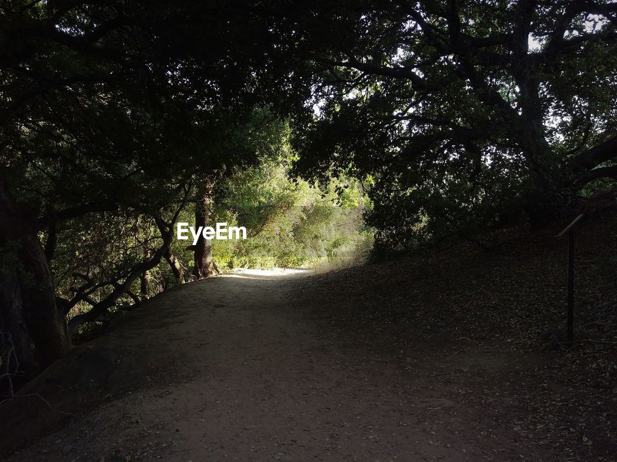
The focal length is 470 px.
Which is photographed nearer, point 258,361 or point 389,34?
point 258,361

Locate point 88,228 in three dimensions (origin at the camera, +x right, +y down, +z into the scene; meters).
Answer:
(-5.39, -0.06, 11.35)

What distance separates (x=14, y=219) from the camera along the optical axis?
690cm

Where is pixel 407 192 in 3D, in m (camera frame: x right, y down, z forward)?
(2.01, -0.78, 9.79)

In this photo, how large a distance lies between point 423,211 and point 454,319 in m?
2.56

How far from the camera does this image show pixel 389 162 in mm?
9566

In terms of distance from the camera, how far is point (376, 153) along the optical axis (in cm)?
1006

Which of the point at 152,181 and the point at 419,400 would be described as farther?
the point at 152,181

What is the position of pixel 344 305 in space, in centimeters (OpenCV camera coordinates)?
(74, 157, 1007)

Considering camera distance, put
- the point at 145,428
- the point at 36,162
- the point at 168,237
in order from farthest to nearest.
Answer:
the point at 168,237, the point at 36,162, the point at 145,428

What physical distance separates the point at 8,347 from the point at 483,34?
11.0m

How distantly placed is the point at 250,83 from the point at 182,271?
10.3m

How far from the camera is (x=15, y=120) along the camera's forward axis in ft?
27.8

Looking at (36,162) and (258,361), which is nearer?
(258,361)

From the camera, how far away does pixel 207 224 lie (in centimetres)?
1687

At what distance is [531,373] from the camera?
16.9ft

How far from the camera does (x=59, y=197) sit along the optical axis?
884 centimetres

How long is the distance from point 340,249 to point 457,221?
630 inches

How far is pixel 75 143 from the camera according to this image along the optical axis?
995 centimetres

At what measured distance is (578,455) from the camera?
3.68 meters

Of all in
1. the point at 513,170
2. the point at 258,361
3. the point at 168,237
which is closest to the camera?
the point at 258,361

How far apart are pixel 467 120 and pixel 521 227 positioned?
4688mm

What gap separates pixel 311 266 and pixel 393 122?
16791mm
